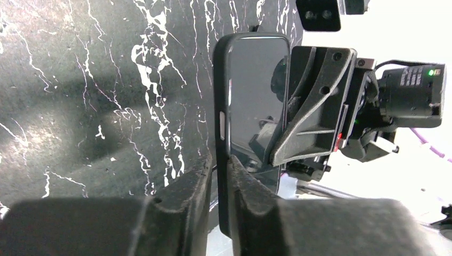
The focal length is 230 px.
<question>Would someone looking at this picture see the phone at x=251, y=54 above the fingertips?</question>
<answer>yes</answer>
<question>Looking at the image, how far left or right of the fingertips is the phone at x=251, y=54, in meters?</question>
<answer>right by 0.021 m</answer>
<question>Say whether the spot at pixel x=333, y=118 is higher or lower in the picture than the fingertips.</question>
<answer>higher</answer>
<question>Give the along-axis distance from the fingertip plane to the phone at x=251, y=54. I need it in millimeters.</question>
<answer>46 mm</answer>
